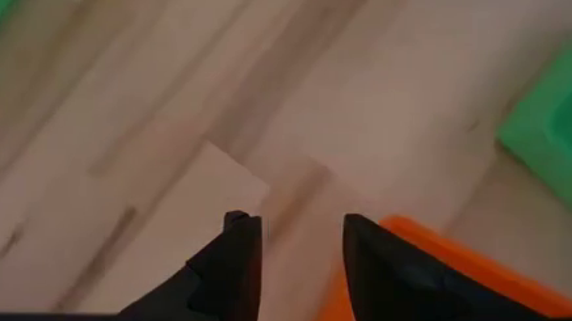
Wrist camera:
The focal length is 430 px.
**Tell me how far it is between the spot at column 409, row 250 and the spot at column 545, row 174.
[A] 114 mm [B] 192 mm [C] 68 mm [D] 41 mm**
B

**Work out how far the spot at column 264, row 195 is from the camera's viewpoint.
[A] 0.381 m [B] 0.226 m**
B

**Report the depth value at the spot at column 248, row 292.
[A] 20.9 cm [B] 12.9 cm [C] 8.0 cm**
C

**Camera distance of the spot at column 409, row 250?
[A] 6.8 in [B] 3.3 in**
B

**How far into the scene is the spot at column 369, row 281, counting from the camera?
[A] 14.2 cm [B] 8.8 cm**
B

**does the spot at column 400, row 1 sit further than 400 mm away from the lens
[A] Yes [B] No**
B

